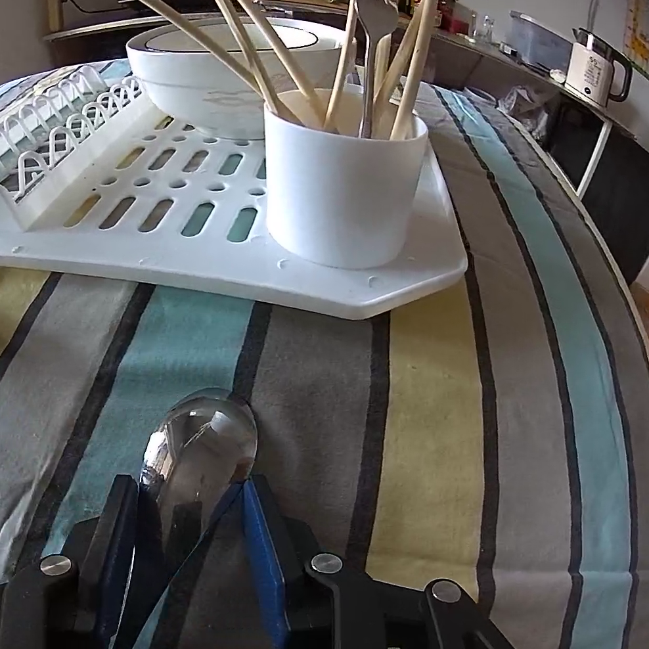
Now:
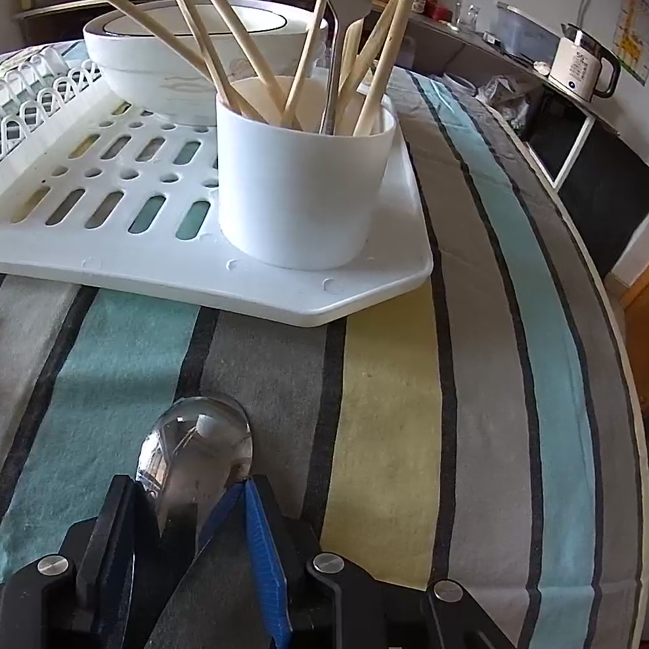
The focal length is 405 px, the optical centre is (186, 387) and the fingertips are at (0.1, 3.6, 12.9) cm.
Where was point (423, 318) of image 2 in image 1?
[460, 315]
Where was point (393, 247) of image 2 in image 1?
[430, 247]
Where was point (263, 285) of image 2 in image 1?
[312, 281]
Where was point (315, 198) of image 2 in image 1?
[357, 201]
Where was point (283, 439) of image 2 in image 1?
[336, 426]
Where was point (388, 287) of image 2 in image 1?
[428, 282]
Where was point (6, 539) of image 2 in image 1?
[65, 524]
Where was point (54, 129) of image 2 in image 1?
[100, 142]
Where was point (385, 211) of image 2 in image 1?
[421, 215]
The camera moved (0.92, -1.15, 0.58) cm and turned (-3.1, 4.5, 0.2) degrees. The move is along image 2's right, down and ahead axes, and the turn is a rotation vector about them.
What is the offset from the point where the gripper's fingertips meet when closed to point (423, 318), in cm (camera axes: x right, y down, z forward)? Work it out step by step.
Same point in image 1: (460, 315)
Lens distortion: too large to triangulate
Depth ≈ 15.2 cm
Right of the camera ≈ 10.3 cm
Down from the camera ≈ -3.0 cm
Offset = (right, down, depth) - fingertips = (10.3, -3.0, 15.2) - (0.1, 3.6, 12.9) = (10.2, -6.6, 2.3) cm
Is that point where the fingertips would close? no
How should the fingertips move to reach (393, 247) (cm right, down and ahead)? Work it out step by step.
Same point in image 1: (430, 247)
Lens distortion: too large to triangulate
Depth ≈ 14.7 cm
Right of the camera ≈ 8.7 cm
Down from the camera ≈ -5.9 cm
Offset = (right, down, depth) - fingertips = (8.7, -5.9, 14.7) - (0.1, 3.6, 12.9) = (8.6, -9.5, 1.8) cm
Is that point where the fingertips would close? no
